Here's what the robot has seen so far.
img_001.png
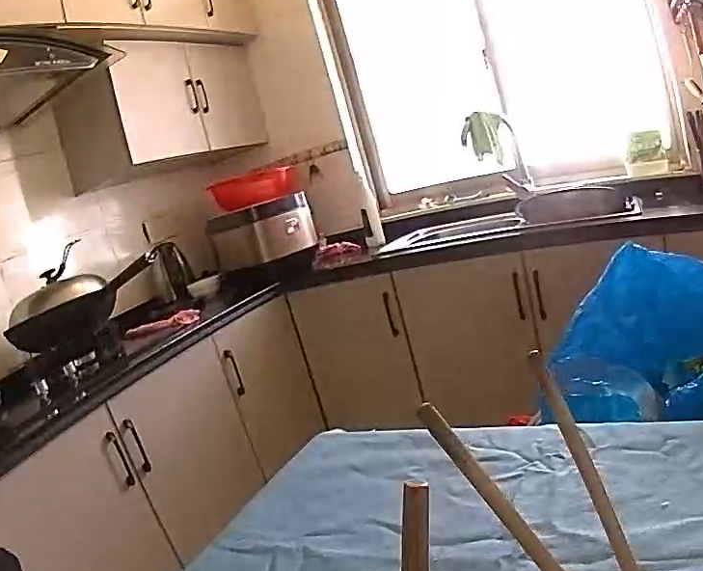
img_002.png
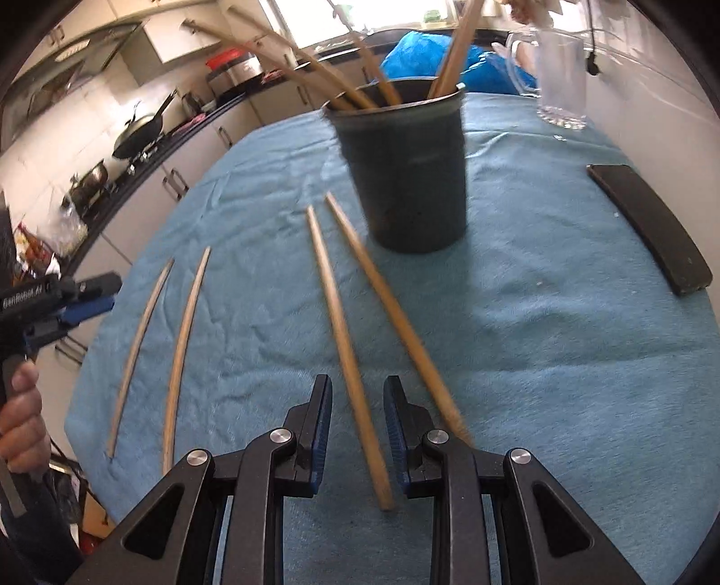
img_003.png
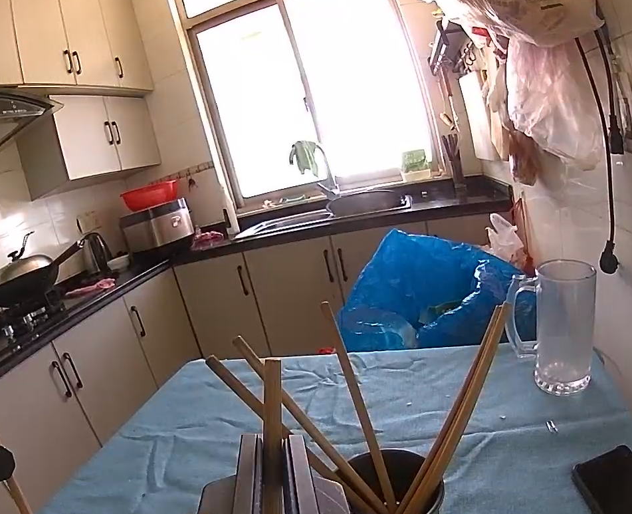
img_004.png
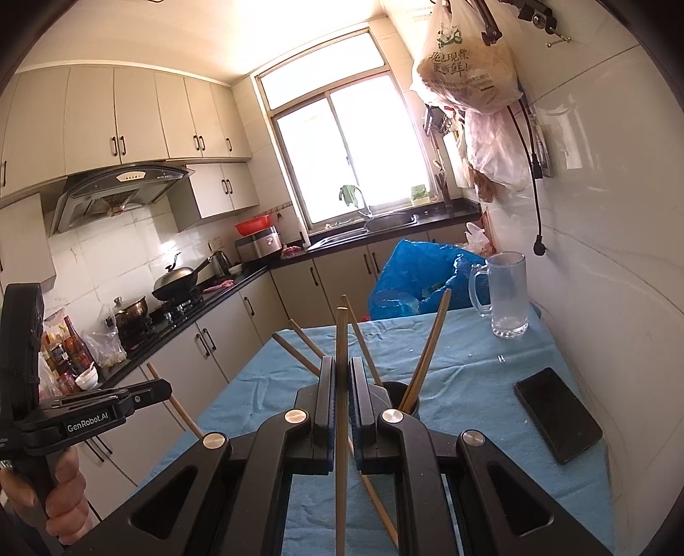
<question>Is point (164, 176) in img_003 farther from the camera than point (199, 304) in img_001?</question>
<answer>Yep.</answer>
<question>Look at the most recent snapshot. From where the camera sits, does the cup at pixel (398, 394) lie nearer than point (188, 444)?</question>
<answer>Yep.</answer>
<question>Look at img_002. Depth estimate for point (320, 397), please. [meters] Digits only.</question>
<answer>0.10</answer>
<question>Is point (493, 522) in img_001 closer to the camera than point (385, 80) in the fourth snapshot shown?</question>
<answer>Yep.</answer>
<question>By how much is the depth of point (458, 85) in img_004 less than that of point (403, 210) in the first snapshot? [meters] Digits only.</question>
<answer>1.88</answer>
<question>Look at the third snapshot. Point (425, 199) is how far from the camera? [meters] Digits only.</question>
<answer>1.72</answer>
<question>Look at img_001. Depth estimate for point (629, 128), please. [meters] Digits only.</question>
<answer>1.84</answer>
